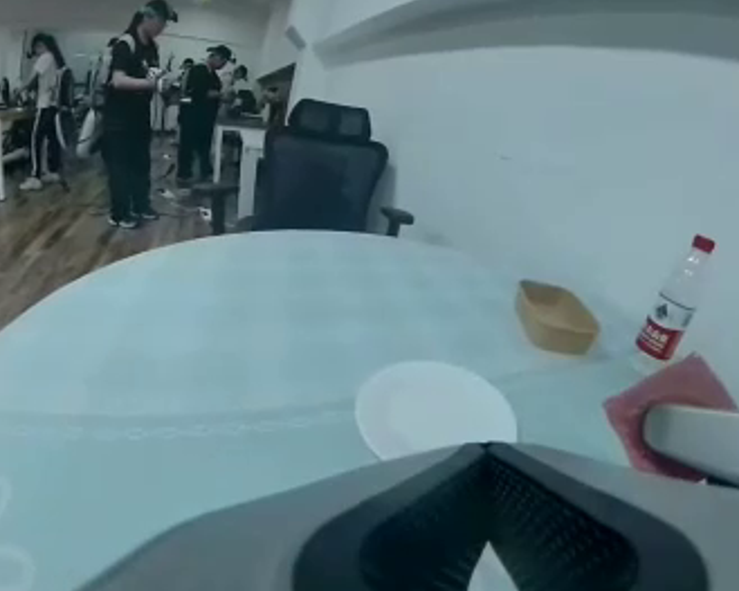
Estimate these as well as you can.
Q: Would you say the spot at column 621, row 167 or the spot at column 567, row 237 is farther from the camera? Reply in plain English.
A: Between the spot at column 567, row 237 and the spot at column 621, row 167, the one that lies farther from the camera is the spot at column 567, row 237.
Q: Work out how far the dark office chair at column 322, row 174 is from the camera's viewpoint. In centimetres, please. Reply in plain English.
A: The dark office chair at column 322, row 174 is at a depth of 125.4 cm.
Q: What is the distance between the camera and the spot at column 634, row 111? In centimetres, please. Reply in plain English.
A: In camera coordinates, the spot at column 634, row 111 has a depth of 45.9 cm.
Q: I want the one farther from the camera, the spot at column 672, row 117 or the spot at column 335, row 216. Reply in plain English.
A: Seen from the camera, of the spot at column 672, row 117 and the spot at column 335, row 216 the further one is the spot at column 335, row 216.
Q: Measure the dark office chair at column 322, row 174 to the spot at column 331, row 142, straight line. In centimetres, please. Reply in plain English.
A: From the dark office chair at column 322, row 174 to the spot at column 331, row 142 it is 12.4 cm.
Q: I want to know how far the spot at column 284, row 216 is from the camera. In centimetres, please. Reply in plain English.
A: Along the camera's viewing axis, the spot at column 284, row 216 is 126.0 cm out.
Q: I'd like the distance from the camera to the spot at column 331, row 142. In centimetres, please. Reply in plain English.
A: The distance between the camera and the spot at column 331, row 142 comes out to 123.8 cm.
